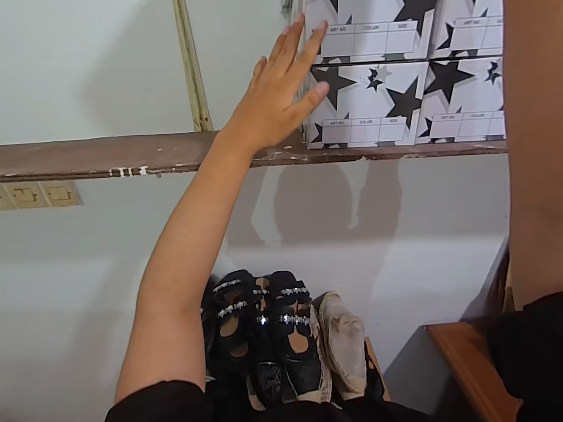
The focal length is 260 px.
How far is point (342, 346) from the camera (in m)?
0.671
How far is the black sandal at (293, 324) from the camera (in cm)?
66.9
